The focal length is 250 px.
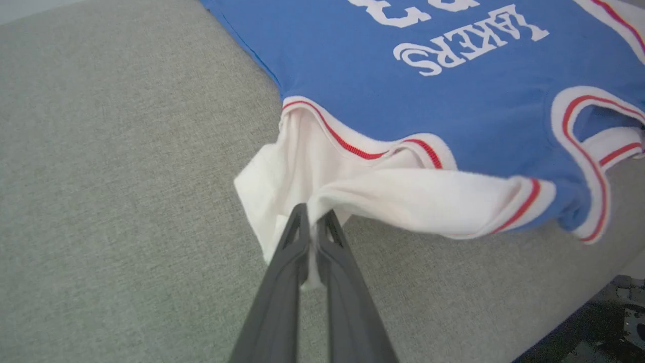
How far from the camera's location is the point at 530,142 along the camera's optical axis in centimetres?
16.9

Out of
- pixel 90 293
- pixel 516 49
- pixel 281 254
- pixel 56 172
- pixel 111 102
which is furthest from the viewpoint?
pixel 516 49

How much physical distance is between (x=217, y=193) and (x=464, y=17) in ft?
0.887

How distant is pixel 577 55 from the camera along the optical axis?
210mm

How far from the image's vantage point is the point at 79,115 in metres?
0.170

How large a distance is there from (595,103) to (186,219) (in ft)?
1.006

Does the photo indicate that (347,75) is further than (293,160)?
Yes

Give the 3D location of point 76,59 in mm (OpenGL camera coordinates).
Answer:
(-211, 115, -199)

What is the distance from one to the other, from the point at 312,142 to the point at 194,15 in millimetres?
203

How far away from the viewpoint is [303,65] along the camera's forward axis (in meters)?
0.192

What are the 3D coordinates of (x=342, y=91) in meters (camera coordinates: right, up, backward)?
(0.015, 0.075, -0.182)

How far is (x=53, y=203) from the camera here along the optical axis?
0.142 meters

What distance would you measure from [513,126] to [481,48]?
0.088 metres

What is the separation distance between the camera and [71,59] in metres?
0.199

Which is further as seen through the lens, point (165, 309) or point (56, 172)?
point (56, 172)

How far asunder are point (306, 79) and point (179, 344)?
0.184 m

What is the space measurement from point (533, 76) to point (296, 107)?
0.201 metres

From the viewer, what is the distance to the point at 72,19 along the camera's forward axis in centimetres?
23.2

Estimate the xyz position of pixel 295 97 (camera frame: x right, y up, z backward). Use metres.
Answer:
(-0.018, 0.064, -0.164)

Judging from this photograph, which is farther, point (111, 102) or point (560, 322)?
point (111, 102)

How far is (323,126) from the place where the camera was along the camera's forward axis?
0.155m

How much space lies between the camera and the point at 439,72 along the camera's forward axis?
196 millimetres

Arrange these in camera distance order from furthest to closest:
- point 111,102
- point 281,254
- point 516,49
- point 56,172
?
point 516,49
point 111,102
point 56,172
point 281,254
